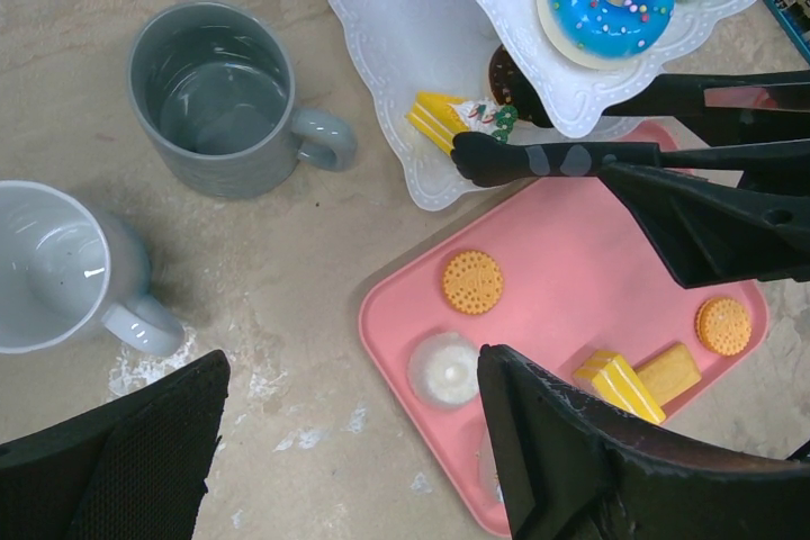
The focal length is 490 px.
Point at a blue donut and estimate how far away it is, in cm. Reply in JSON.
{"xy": [612, 28], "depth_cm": 22.6}
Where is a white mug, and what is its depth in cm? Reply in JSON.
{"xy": [33, 267], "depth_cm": 31.1}
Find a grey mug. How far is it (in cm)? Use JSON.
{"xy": [212, 79], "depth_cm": 33.0}
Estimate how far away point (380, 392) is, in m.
0.36
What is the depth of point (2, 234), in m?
0.27
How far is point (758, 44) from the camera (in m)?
0.43
